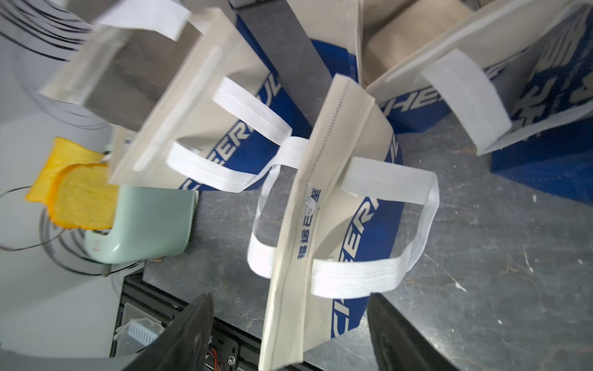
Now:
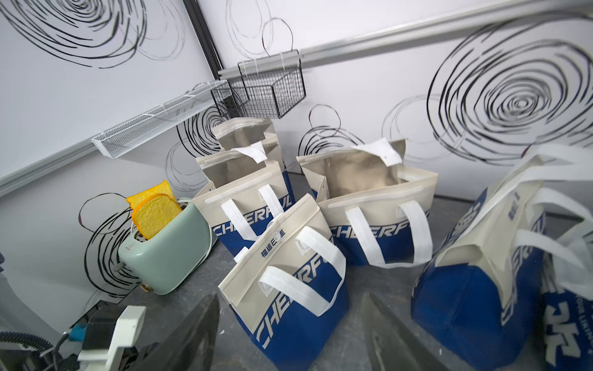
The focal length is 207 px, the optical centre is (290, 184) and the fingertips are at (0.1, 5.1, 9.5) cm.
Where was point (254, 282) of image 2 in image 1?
[307, 299]
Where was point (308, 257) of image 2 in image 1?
[366, 194]
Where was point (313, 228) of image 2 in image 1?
[367, 154]
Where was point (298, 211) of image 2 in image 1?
[332, 137]
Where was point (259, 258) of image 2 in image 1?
[299, 263]
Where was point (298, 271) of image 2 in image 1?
[353, 219]
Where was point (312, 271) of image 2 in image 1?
[373, 205]
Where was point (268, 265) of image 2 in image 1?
[313, 259]
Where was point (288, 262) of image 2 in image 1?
[337, 221]
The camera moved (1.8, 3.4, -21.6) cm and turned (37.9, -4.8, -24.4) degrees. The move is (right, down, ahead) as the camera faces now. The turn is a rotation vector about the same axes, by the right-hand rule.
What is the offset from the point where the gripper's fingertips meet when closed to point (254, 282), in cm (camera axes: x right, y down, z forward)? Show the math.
In image 1: (307, 299)
Lens distortion: small
Without the rotation = (307, 299) rotated by (-37.9, 4.8, 24.4) degrees = (193, 658)
Parallax in y = 658 - 282 = 376 px
Pixels from centre = 658 - 184 = 474 px
Depth = (focal length · move down - pixels from centre · move ahead) / parallax = (207 · 3.4 - 474 · (-21.6)) / 376 = (703.8 - (-10238.4)) / 376 = 10942.2 / 376 = 29.1 cm
Right of the camera ≈ -5.1 cm
Down from the camera ≈ 12.8 cm
Offset = (right, down, depth) - fingertips = (-5.1, 12.8, 29.1) - (0.1, 5.1, 9.5) = (-5.2, 7.7, 19.6) cm
Would the fingertips close on that exact spot? no
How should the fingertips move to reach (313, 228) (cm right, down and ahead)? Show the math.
In image 1: (367, 154)
Lens distortion: small
Without the rotation = (367, 154) rotated by (-37.9, 4.8, 24.4) degrees = (378, 351)
Parallax in y = 351 - 228 = 123 px
Pixels from centre = 351 - 184 = 167 px
Depth = (focal length · move down - pixels from centre · move ahead) / parallax = (207 · 3.4 - 167 · (-21.6)) / 123 = (703.8 - (-3607.2)) / 123 = 4311 / 123 = 35.0 cm
Right of the camera ≈ 3.9 cm
Down from the camera ≈ 6.9 cm
Offset = (right, down, depth) - fingertips = (3.9, 6.9, 35.0) - (0.1, 5.1, 9.5) = (3.8, 1.8, 25.5) cm
Would the fingertips close on that exact spot? no
